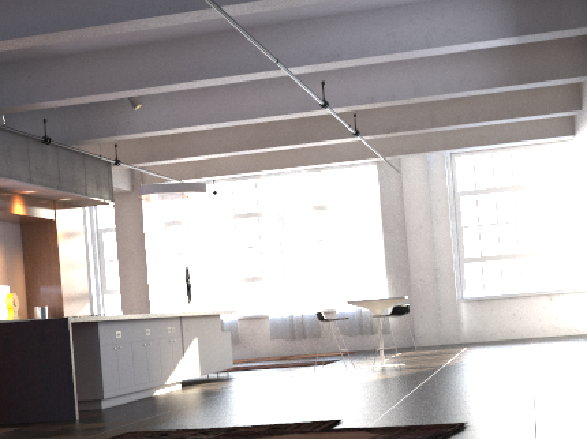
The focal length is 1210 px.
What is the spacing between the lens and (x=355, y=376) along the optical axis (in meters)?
14.7

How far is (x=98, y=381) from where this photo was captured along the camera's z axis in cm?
1217

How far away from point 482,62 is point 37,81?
5.67 metres

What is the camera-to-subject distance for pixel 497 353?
59.6ft

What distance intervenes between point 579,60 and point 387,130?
3.97 meters

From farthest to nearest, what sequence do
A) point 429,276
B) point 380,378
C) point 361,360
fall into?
point 429,276, point 361,360, point 380,378

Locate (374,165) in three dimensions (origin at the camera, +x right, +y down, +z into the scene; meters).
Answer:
(1.60, -1.06, 24.64)

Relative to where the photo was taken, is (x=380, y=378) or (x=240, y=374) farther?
(x=240, y=374)

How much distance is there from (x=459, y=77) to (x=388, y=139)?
19.5ft

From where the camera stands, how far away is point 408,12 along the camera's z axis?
42.8 feet

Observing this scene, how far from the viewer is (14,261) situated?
16.8 meters

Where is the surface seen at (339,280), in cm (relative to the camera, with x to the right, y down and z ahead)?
(90, 123, 2439)

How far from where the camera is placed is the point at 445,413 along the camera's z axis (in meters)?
8.88

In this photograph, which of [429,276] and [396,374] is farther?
[429,276]

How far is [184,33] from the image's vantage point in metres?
13.3

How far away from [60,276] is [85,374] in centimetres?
495

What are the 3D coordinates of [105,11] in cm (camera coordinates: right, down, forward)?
(-164, -181, 1061)

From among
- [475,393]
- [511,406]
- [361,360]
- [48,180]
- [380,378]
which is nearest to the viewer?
[511,406]

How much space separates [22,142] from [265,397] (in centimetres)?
494

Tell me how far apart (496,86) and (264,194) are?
987 centimetres

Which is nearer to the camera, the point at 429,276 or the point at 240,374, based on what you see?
the point at 240,374

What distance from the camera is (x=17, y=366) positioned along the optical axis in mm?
11165

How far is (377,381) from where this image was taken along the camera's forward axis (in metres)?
13.6
